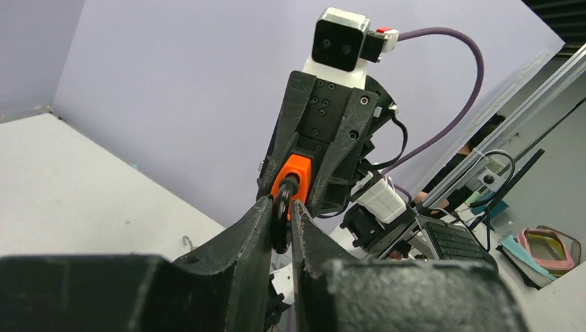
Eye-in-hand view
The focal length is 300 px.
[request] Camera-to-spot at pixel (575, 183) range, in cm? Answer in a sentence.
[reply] I'd estimate 244.5 cm.
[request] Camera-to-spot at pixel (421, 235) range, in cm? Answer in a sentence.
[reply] I'd estimate 89.3 cm.
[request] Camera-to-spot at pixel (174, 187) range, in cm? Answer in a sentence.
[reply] I'd estimate 92.4 cm.
